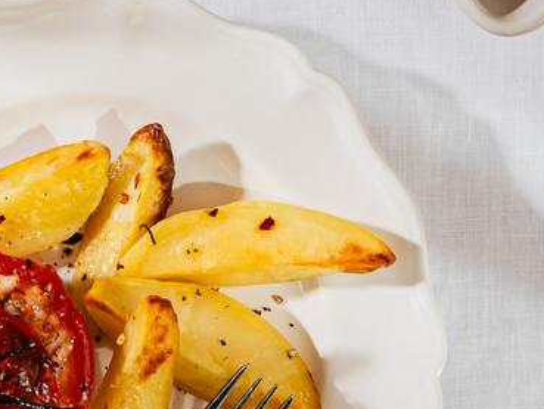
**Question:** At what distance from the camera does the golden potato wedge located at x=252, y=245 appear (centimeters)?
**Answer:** Estimated at 66.4 centimeters.

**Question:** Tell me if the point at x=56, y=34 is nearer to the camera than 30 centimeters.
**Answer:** no

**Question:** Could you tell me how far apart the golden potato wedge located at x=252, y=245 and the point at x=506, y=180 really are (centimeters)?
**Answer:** Around 9.5 centimeters, point to point.

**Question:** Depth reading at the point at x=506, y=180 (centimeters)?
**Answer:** 70.7 centimeters from the camera.

